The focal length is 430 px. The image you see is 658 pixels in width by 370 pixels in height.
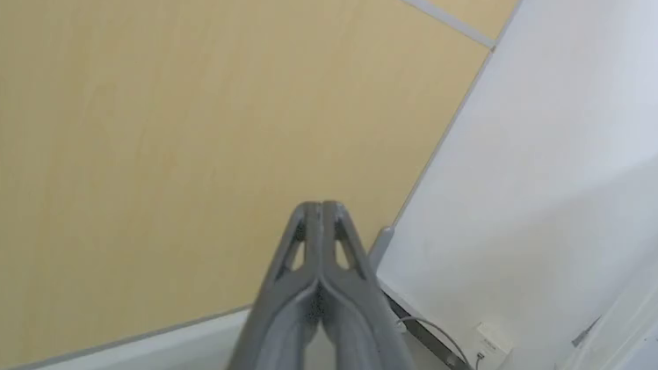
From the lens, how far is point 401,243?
4.163 feet

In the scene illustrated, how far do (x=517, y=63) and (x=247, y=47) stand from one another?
2.360 ft

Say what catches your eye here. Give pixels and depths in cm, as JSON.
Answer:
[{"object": "wood-coloured wall panel", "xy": [120, 105], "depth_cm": 50.9}]

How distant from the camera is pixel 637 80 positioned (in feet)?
2.81

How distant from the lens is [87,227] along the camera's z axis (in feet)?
1.88

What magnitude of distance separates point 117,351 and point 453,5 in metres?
0.90

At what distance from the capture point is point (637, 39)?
852 millimetres

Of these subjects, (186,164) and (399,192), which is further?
(399,192)

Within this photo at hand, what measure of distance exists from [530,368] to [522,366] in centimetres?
1.9

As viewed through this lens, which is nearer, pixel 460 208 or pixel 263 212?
pixel 263 212

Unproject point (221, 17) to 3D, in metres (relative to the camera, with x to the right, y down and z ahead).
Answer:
(-0.131, -0.204, 0.525)

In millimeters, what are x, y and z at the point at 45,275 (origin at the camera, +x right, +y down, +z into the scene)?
(-384, 123, 571)

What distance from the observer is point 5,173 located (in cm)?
46.6

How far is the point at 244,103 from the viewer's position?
0.62 meters

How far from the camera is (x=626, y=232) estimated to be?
0.88 metres

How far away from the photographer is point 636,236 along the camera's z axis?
2.842 ft

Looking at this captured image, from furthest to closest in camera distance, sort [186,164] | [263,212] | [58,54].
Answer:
[263,212] → [186,164] → [58,54]

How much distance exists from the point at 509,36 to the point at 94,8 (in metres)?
0.91
